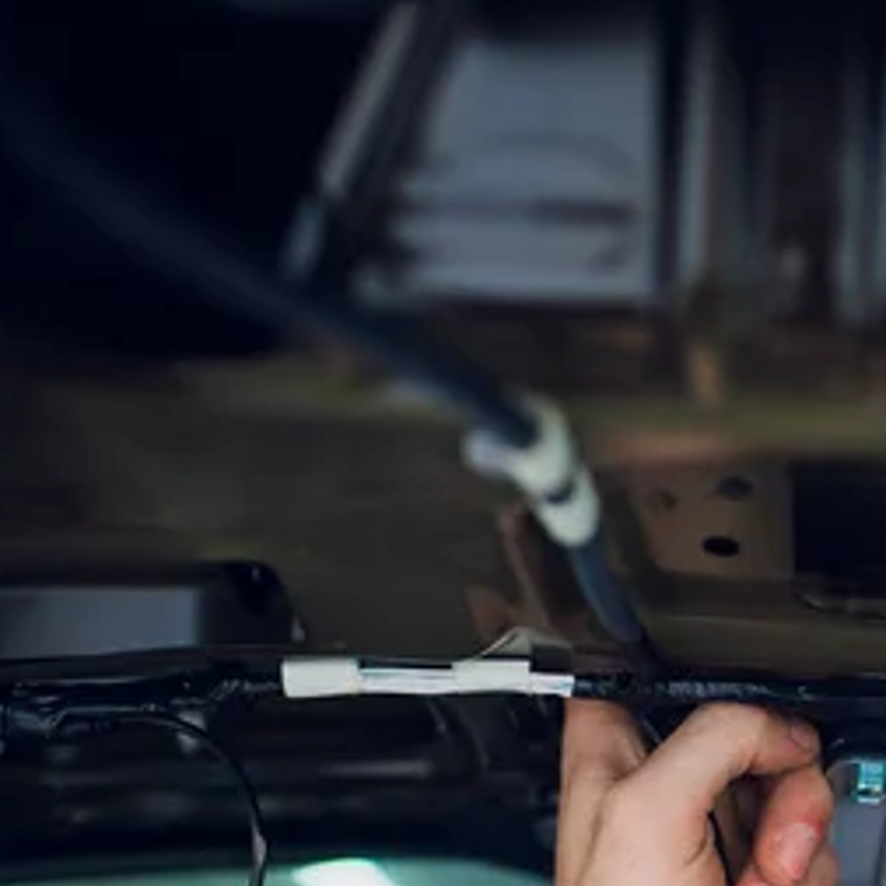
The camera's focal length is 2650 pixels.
Straight-line distance, the spot at (726, 309) to the white cable clip at (544, 474)?
a. 13.6 inches b. 5.1 inches c. 8.3 inches d. 3.1 inches
-> d.
Checking: how far is the spot at (285, 222) from my camera right now?
a. 32.1 inches b. 137.9 inches c. 66.5 inches d. 15.5 inches
-> a.
The white cable clip at (544, 474) — depth?
a. 67.9 inches b. 32.7 inches c. 7.6 inches d. 15.7 inches
-> b.
please estimate depth for the spot at (253, 386)
a. 80.9 inches b. 33.8 inches c. 52.3 inches
-> b.
